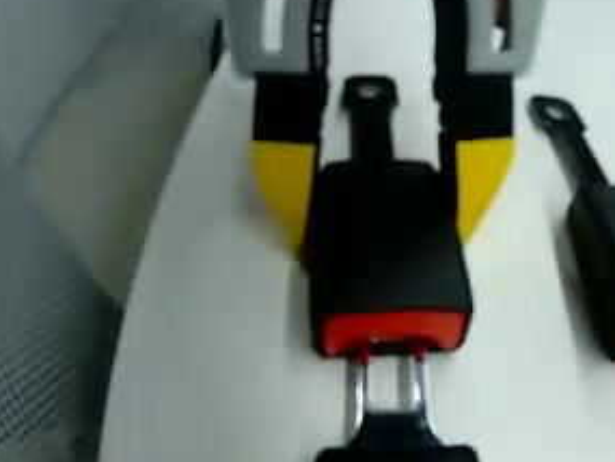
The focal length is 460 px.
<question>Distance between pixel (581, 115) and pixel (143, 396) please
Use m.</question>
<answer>0.259 m.</answer>
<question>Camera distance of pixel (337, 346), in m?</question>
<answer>0.139 m.</answer>
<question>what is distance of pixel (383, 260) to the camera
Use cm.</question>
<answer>13.7 cm.</answer>
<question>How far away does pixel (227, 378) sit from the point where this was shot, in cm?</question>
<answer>14.8 cm.</answer>
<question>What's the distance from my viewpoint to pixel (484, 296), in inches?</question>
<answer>6.2 in.</answer>
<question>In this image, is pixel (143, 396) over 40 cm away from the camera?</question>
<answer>No.</answer>
